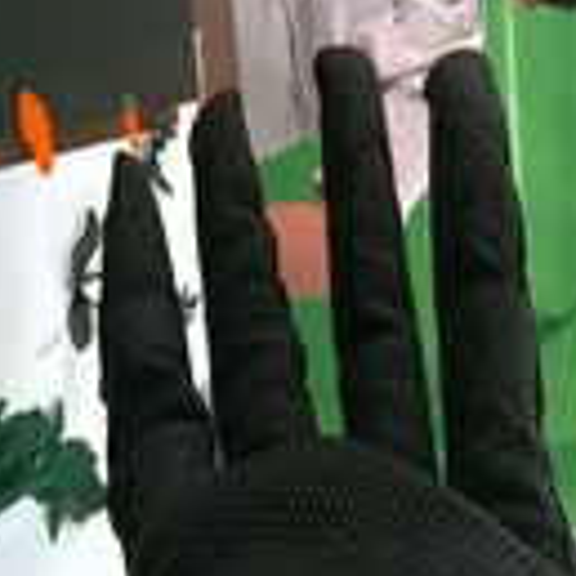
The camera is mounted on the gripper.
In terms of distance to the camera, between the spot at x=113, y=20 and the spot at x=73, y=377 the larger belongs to the spot at x=113, y=20.
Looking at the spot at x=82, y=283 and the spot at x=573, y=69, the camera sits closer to the spot at x=82, y=283.
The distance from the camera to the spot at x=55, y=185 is 22.1 cm.
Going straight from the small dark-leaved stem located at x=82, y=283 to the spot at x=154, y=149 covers 9.2 cm.
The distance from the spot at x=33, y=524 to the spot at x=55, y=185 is 7.8 cm.
